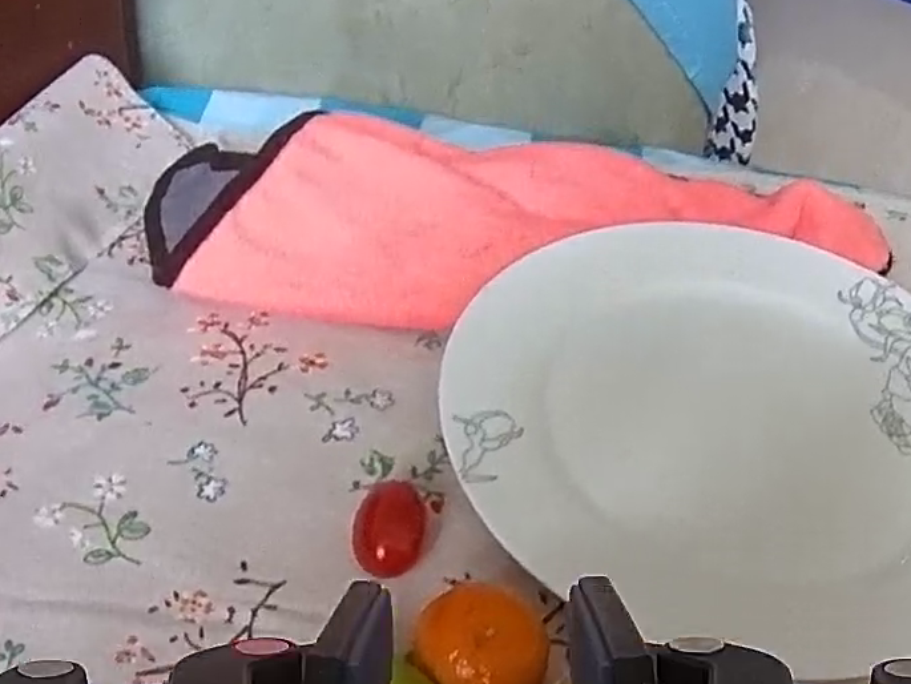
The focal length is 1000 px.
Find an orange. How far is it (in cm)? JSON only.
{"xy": [475, 638], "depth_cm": 23.3}
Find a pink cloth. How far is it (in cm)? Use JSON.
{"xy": [371, 222], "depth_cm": 36.5}
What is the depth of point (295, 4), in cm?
48.3
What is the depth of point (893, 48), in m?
1.45
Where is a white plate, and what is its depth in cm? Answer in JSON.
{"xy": [726, 421], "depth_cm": 32.3}
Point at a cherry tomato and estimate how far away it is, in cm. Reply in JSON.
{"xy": [394, 516], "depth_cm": 27.2}
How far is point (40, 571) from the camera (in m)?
0.26
